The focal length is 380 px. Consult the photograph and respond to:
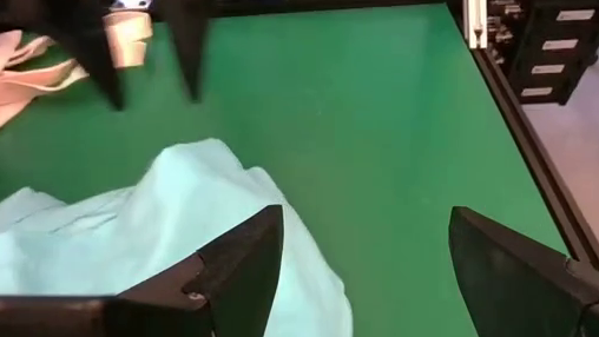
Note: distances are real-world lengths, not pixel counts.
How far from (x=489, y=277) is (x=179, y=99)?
1.238 feet

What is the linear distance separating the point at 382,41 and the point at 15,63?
43.4cm

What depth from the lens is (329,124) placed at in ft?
1.182

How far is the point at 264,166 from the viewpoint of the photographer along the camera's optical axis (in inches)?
13.15

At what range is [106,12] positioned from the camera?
0.515m

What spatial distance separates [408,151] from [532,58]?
0.351 metres

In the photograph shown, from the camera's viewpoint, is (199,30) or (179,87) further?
(179,87)

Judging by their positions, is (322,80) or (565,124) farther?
(565,124)

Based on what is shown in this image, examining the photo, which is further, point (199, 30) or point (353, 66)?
point (353, 66)

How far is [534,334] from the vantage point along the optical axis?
66 millimetres

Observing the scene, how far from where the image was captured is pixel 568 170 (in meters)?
1.227

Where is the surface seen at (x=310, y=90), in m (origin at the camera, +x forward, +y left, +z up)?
(0.395, -0.012, 0.082)

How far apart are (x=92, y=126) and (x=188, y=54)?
0.204 meters

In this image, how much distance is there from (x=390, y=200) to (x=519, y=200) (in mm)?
99

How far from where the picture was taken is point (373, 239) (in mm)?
279

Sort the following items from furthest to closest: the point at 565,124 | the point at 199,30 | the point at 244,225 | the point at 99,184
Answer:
the point at 565,124 → the point at 99,184 → the point at 199,30 → the point at 244,225

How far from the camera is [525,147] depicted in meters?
0.321

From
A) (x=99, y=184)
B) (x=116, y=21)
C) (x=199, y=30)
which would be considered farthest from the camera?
(x=116, y=21)

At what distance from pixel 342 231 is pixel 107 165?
221 millimetres

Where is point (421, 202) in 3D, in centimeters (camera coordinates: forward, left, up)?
(29.6, -9.6, -2.6)

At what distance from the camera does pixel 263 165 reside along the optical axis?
33.5 centimetres

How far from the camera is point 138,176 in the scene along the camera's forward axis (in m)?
0.341

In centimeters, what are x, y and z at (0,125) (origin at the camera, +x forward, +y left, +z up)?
(39.6, 30.1, 4.4)
